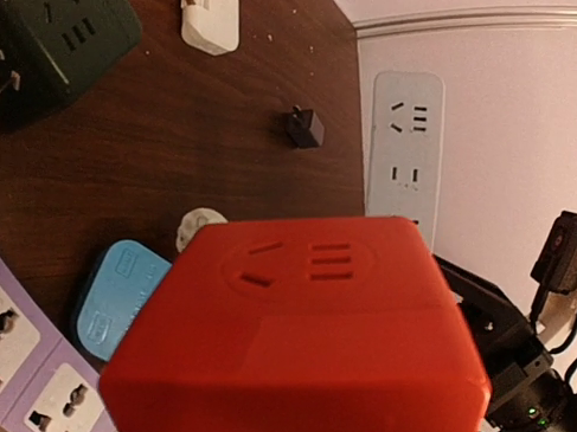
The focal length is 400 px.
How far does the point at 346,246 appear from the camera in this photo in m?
0.087

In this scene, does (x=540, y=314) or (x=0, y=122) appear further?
(x=540, y=314)

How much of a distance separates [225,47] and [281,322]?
0.891ft

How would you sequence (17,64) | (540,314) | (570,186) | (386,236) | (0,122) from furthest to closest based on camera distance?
(570,186)
(540,314)
(0,122)
(17,64)
(386,236)

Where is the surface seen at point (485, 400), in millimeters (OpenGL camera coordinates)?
(29, -27, -49)

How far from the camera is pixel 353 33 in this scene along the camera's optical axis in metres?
0.670

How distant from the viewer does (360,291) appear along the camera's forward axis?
0.070 meters

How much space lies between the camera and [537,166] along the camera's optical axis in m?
0.591

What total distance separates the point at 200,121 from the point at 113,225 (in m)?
0.111

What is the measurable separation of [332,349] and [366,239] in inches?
1.45

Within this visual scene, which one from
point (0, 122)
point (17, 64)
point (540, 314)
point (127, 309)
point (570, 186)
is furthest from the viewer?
point (570, 186)

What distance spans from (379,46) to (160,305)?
76.7 centimetres

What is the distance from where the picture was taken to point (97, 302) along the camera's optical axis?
178 mm

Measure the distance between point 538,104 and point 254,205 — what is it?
0.558m

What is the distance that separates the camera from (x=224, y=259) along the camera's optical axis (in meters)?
0.085

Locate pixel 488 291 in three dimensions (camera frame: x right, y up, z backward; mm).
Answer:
(122, -44, -218)

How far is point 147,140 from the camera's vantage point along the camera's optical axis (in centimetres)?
23.8

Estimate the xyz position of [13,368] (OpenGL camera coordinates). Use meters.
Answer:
(-0.108, -0.057, -0.122)

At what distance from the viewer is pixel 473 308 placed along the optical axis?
0.227 meters

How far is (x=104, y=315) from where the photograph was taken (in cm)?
18.0

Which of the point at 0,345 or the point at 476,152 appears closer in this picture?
the point at 0,345

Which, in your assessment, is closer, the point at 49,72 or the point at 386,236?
the point at 386,236

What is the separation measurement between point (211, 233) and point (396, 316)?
0.054 meters
